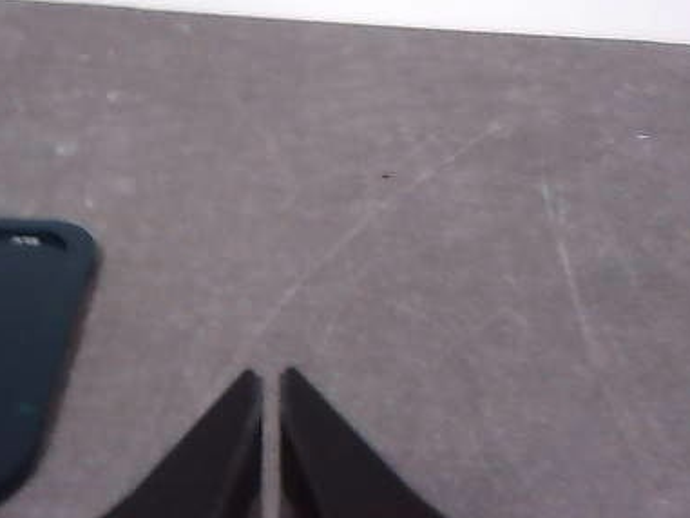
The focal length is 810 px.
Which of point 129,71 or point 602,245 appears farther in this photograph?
point 129,71

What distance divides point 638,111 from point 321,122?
0.812 feet

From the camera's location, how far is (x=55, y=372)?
302mm

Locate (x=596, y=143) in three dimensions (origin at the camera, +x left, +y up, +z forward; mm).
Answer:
(-167, 78, 561)

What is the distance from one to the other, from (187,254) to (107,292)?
47 mm

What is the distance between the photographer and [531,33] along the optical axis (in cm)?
75.6

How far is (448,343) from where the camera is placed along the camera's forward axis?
360 mm

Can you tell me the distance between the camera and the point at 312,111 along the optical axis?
55.1 centimetres

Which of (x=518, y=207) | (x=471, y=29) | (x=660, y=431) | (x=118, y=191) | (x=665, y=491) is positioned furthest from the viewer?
(x=471, y=29)

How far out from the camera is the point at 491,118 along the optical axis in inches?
22.69

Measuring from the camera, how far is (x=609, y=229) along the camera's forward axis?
46.4cm

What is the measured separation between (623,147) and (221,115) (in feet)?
0.883

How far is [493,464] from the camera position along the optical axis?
305 millimetres

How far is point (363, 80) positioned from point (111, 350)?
0.352 meters

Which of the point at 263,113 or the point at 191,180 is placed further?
the point at 263,113

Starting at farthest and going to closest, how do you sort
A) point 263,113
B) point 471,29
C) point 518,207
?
point 471,29
point 263,113
point 518,207

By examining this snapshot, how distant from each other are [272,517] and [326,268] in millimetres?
144

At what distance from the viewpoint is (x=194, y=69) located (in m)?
0.590

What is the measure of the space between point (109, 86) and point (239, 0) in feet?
0.675

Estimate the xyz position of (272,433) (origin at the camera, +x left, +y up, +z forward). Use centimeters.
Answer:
(2.7, -6.3, 30.2)

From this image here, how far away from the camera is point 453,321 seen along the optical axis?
0.373 m

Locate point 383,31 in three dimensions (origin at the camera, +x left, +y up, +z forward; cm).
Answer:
(-3.4, 20.2, 71.8)

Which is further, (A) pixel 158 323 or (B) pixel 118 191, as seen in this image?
(B) pixel 118 191
